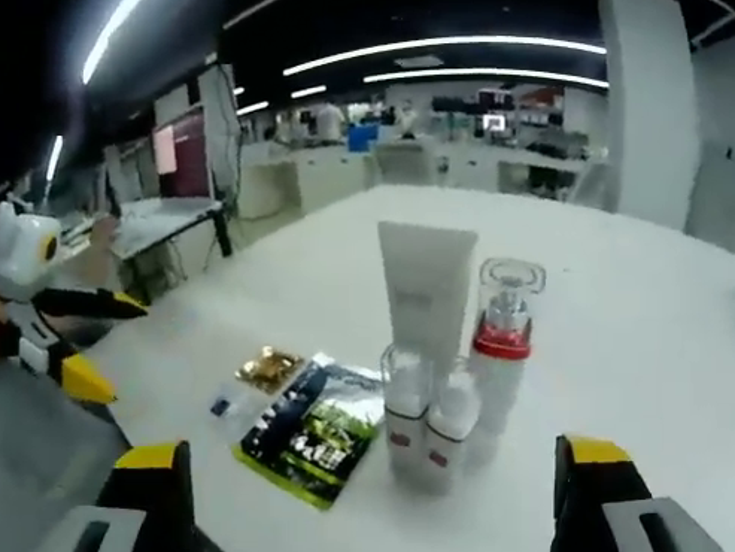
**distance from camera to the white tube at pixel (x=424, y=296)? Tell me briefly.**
Roughly 190 mm from the viewpoint.

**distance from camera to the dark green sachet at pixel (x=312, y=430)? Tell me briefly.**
Roughly 268 mm from the viewpoint.

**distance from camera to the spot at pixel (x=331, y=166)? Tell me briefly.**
Roughly 2723 mm from the viewpoint.

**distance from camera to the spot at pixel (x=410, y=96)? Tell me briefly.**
Roughly 4619 mm from the viewpoint.

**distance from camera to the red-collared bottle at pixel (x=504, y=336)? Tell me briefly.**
Roughly 169 mm from the viewpoint.

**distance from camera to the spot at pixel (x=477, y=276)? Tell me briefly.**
Roughly 507 mm from the viewpoint.

